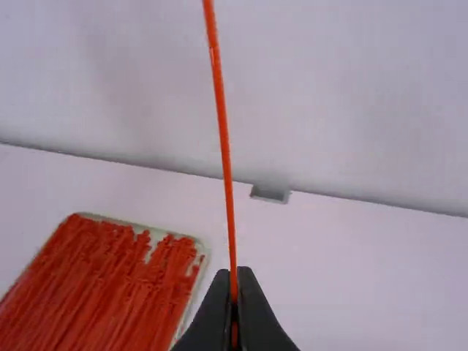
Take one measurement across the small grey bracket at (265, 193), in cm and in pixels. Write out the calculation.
Actual span ≈ 6.4 cm
Edges: (251, 192), (288, 197)
Span in pixels = √((288 - 251)² + (197 - 192)²) = 37 px
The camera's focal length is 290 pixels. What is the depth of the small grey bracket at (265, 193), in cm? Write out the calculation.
Depth = focal length × actual span / span in pixels = 290 × 6.4 / 37 = 50.2 cm
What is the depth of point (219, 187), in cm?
51.5
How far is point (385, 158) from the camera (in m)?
0.414
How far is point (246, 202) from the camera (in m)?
0.486
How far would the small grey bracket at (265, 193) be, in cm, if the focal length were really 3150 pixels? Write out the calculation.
Depth = focal length × actual span / span in pixels = 3150 × 6.4 / 37 = 544.9 cm
